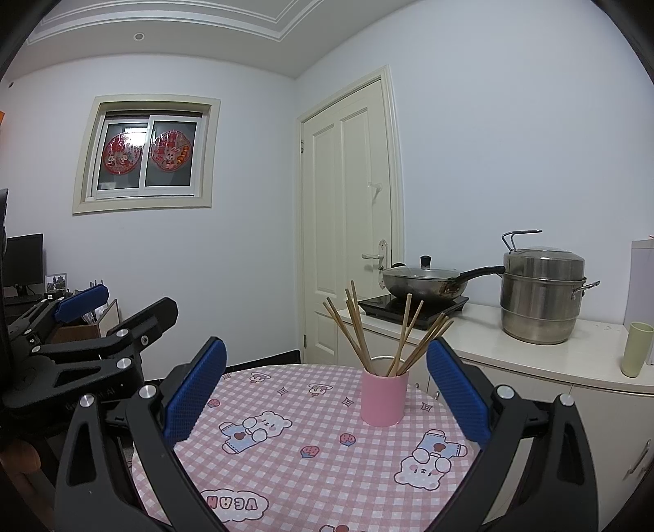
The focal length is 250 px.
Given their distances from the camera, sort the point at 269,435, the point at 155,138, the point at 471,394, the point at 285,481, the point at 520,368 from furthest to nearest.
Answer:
the point at 155,138
the point at 520,368
the point at 269,435
the point at 285,481
the point at 471,394

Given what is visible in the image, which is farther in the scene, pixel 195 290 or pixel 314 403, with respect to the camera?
pixel 195 290

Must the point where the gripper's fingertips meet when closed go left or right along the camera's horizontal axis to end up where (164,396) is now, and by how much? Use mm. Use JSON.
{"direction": "left", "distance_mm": 57}

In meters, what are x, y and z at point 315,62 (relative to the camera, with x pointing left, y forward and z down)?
(0.092, 1.630, -1.730)

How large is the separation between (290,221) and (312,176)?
39.7 cm

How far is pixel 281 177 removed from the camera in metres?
1.859

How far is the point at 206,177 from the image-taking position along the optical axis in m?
1.524

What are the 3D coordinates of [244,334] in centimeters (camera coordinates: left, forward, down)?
(60.6, 176.1, 50.1)

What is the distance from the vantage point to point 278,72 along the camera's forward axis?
1722mm

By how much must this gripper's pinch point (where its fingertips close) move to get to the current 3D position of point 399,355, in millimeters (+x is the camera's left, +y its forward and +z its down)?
(-116, 246, 103)

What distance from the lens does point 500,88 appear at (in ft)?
2.208

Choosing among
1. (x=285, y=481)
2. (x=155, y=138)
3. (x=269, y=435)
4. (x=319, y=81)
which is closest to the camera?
(x=285, y=481)

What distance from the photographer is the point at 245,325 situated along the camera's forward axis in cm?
176.6

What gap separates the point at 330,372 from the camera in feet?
1.905

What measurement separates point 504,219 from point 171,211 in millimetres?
1819

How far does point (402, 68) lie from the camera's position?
103.9 centimetres

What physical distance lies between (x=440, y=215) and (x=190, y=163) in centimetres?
163.5

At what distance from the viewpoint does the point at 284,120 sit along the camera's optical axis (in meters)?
1.825

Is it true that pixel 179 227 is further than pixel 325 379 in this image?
Yes

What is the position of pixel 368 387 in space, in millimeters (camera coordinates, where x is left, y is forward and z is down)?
(-69, 379, 198)

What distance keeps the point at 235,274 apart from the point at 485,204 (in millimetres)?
1565

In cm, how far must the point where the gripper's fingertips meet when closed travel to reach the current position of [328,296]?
157.4

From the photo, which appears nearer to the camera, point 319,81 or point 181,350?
point 181,350

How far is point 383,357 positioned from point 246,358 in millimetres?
1608

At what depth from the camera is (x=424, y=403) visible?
42.2 cm

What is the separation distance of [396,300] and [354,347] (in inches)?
19.37

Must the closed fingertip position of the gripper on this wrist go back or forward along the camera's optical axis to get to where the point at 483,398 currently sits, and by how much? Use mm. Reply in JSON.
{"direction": "back", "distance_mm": 64}
